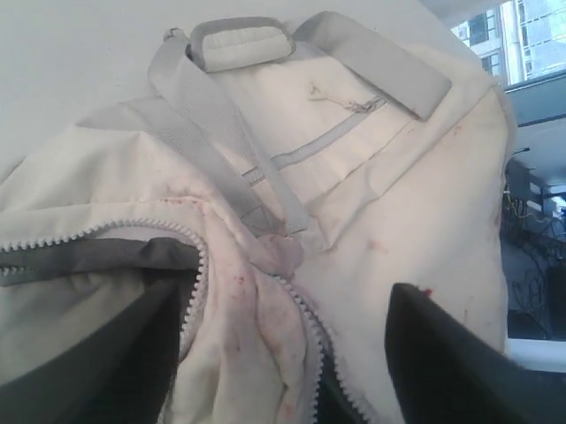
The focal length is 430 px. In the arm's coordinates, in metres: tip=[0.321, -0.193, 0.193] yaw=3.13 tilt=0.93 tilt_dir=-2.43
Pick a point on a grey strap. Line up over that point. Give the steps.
Grey strap: at (187, 88)
Going straight down, the gripper lands at: (68, 295)
Gap right in the picture ≈ 0.058 m
Gap up in the picture ≈ 0.133 m
Picture right, in the arm's axes = (cos(yaw), sin(yaw)) = (cos(3.13), sin(3.13)) = (-1.000, 0.012)
Picture up, in the arm's axes = (-sin(yaw), cos(yaw)) = (-0.012, -1.000)
Move = gap right × picture right + gap up × picture up = 0.058 × (-1.000, 0.012) + 0.133 × (-0.012, -1.000) = (-0.060, -0.132) m
Goal = tip + move = (0.321, -0.193) + (-0.060, -0.132) = (0.261, -0.325) m
Distance to move = √((-0.060)² + (-0.132)²) = 0.145 m
Lined up to begin with (within 0.02 m)? 0.145 ≥ 0.02, so no
